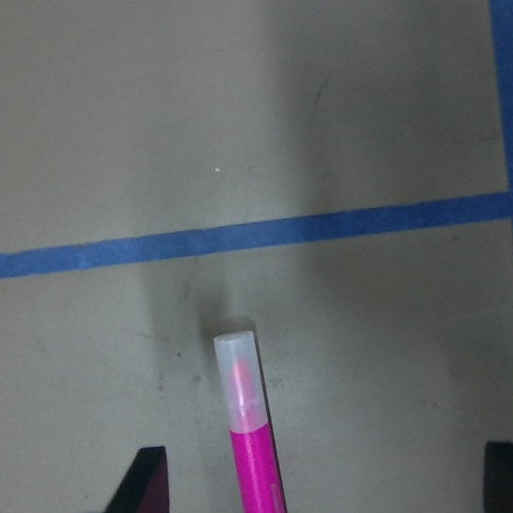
Input: How big is the gap between the gripper tips and the pen at x=254, y=446?
Output: 4.0 cm
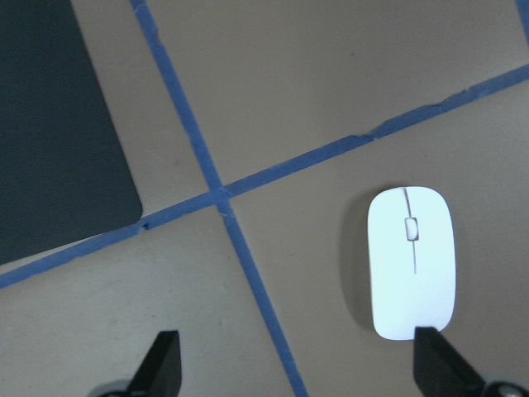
Input: How big is the gap between the gripper tips and the mouse?
Output: 13.0 cm
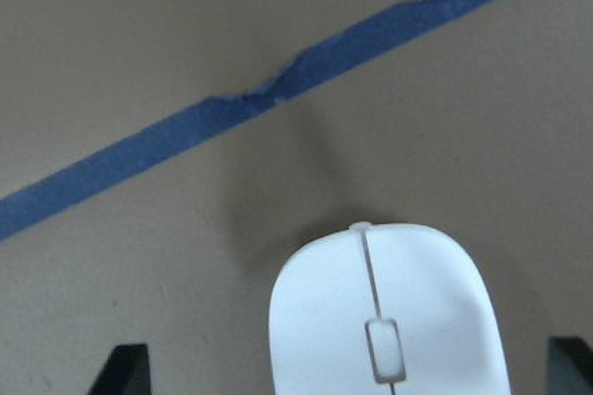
Input: How big is the gap between the gripper tips and the mouse at x=393, y=357?
Output: 1.2 cm
